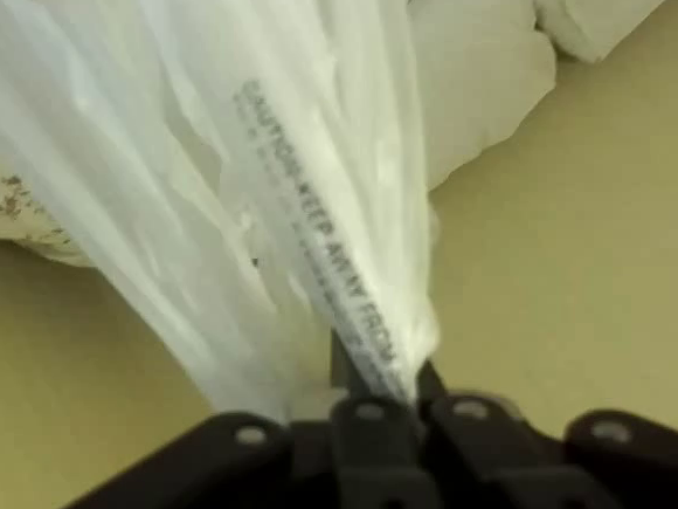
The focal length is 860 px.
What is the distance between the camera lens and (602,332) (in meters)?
1.54

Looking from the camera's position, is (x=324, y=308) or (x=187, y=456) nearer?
(x=187, y=456)

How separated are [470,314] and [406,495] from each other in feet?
5.19

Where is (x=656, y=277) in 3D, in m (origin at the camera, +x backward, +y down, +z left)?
(-1.523, 0.040, -0.524)

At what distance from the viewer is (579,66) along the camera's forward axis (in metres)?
1.70

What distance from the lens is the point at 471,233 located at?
170.5 cm

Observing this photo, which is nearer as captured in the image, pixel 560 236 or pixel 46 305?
pixel 46 305

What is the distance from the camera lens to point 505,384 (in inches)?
62.89

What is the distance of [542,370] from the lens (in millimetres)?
1572

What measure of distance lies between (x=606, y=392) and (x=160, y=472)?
58.84 inches

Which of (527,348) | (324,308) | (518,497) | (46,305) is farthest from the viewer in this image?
(527,348)

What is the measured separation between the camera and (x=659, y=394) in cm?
147.0

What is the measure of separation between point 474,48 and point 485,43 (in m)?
0.02

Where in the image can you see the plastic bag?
(220, 151)

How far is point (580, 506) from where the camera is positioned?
0.331 feet

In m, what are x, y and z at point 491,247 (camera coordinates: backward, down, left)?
(-1.677, -0.013, -0.283)

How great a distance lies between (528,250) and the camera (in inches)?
64.60

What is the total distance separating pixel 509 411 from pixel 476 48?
141.0 cm
